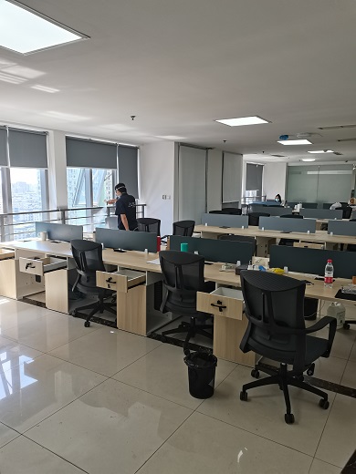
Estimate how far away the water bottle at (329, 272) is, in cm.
291.9
